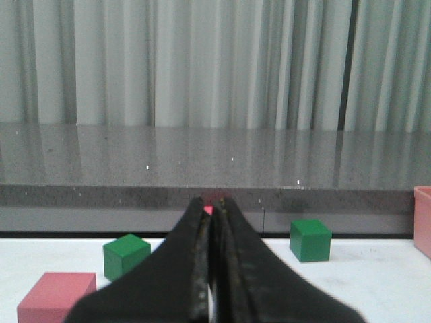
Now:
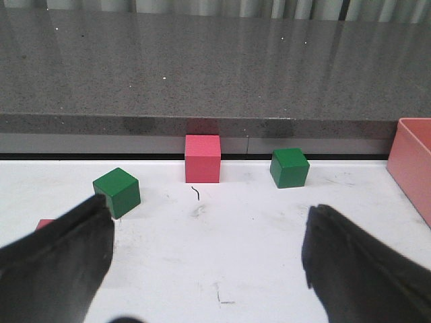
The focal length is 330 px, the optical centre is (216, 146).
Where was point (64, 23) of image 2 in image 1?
[90, 131]
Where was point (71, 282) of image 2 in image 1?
on the gripper
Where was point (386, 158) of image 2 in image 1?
[411, 236]
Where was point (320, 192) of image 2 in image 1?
[348, 267]
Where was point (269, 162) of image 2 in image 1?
[287, 240]
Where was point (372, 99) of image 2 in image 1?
[384, 176]
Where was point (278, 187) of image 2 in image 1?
[301, 262]
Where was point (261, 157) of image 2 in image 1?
[278, 235]
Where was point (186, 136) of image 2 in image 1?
hidden
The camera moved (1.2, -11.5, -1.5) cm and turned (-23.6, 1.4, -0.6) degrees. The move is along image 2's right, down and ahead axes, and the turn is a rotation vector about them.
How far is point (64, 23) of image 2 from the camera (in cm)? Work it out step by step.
In image 1: (90, 131)
Lens distortion: small
With the camera's turn undone = (90, 131) rotated by (23.6, -1.4, 0.6) degrees = (66, -19)
Parallax in y = -19 - 23 = -42 px
Pixels from centre = -19 - 146 = -165 px
Depth = (focal length * move down - pixels from centre * move ahead) / parallax = (330 * (-11.5) - (-165) * (-1.5)) / (-42) = (-3795 - 247.5) / (-42) = -4042.5 / (-42) = 96.2 cm
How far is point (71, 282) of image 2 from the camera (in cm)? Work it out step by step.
In image 1: it moves with the camera, so can't triangulate
Depth by eye ≈ 8.6 cm
